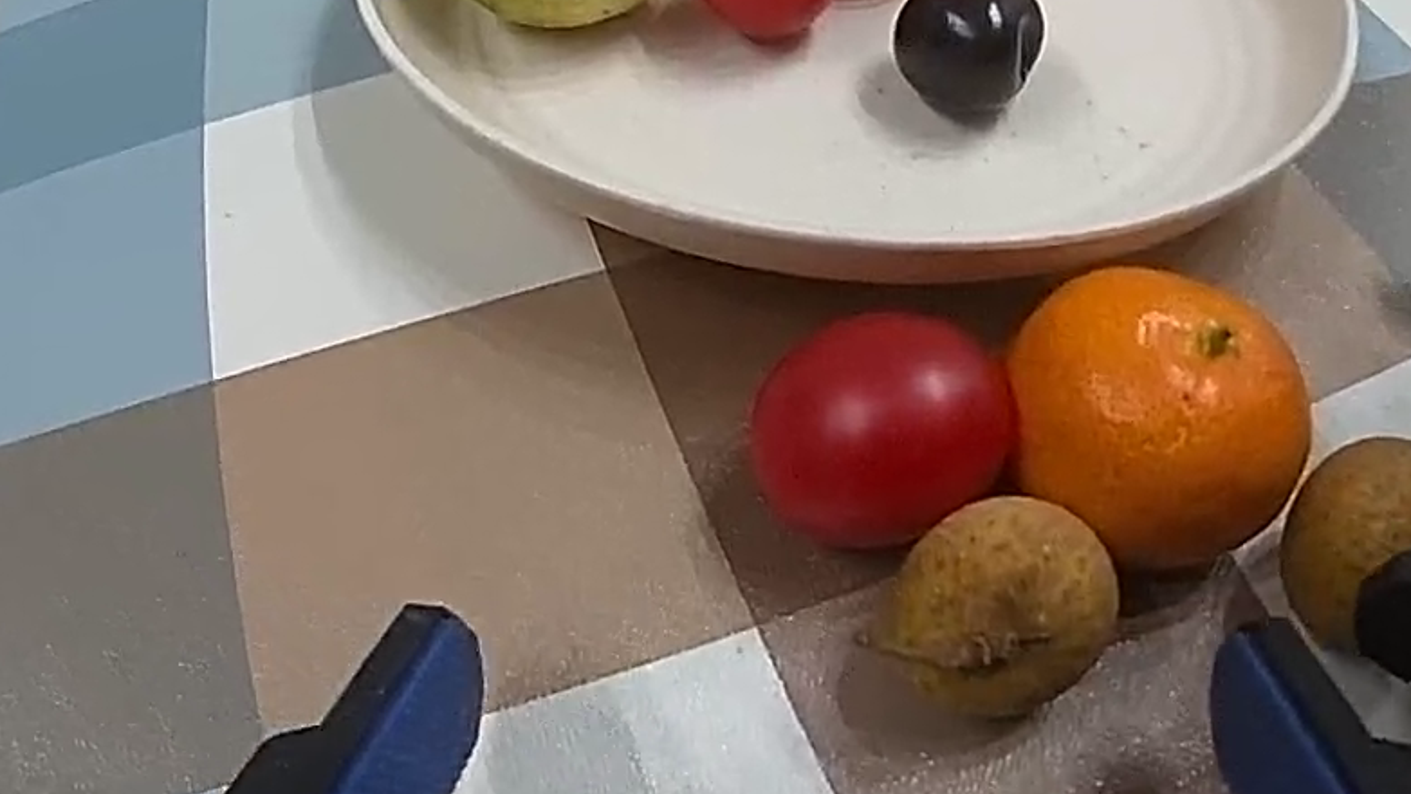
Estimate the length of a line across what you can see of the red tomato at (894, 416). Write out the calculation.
Real size ≈ 3.8 cm
Endpoints: (767, 499), (990, 355)
Apparent size = √((990 - 767)² + (499 - 355)²) = 265 px
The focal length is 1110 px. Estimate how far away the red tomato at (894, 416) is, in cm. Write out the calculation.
Distance from the camera = focal length × real size / apparent size = 1110 × 3.8 / 265 = 15.9 cm
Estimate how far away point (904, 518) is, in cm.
15.3
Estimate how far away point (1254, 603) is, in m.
0.167
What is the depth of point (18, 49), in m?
0.233
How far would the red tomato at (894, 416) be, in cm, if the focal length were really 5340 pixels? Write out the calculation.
Distance from the camera = focal length × real size / apparent size = 5340 × 3.8 / 265 = 76.6 cm
